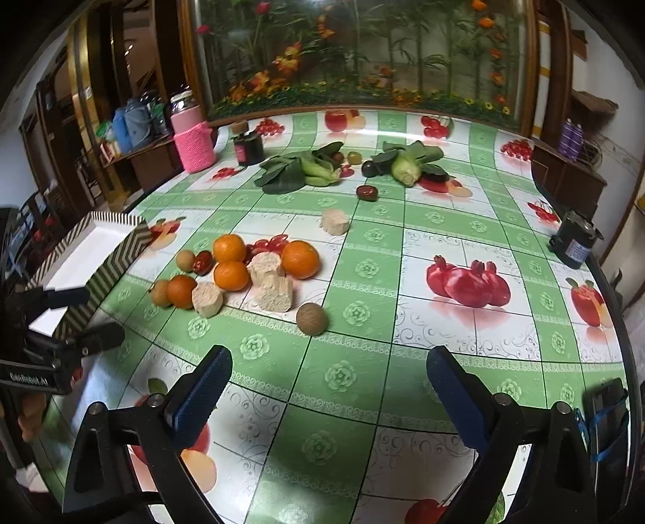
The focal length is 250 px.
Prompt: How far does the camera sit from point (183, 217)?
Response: 31.7 cm.

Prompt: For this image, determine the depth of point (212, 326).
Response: 18.8 cm.

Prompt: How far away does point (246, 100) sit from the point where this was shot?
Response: 104.2 cm.

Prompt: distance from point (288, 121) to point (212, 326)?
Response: 50.1 cm.

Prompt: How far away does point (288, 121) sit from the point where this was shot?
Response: 48.7 cm.

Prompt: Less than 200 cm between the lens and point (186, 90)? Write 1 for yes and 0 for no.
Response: 1

